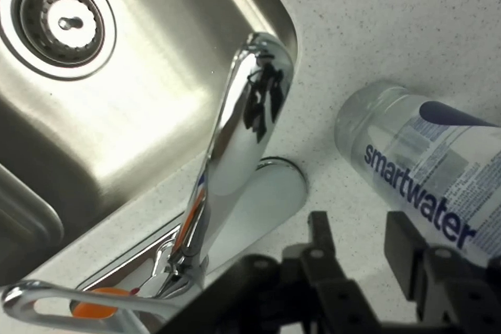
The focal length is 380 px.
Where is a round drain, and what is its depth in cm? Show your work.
Position in the image: (59, 30)
Edge pixels: (4, 38), (115, 38)
Apparent span = 115 − 4 = 111 px
Real span ≈ 11.4 cm
Distance = focal length × real span / apparent span = 380 × 11.4 / 111 = 39.0 cm
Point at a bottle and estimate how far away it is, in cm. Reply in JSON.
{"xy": [497, 198], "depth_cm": 17.1}
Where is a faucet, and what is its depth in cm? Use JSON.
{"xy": [261, 70], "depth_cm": 15.1}
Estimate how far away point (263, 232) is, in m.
0.356
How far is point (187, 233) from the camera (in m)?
0.269
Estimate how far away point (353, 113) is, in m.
0.298
